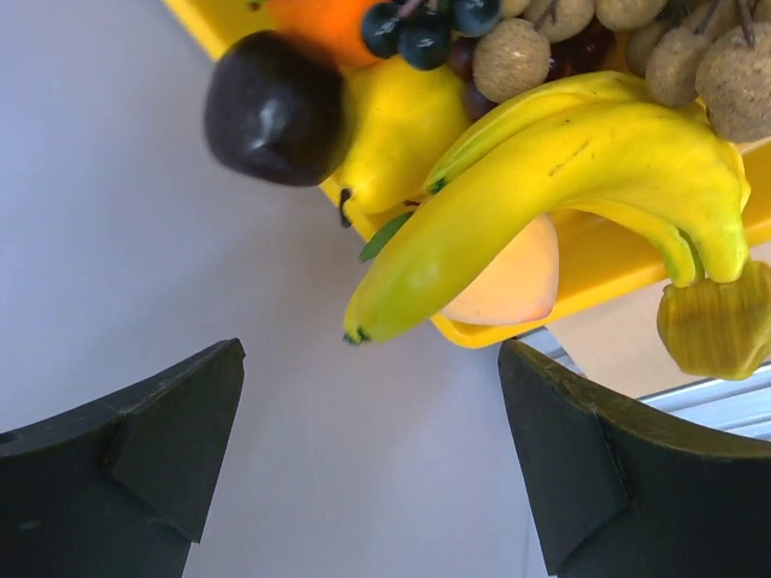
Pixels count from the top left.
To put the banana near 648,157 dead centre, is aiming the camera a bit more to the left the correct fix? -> no
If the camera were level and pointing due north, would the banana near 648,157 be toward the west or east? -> east
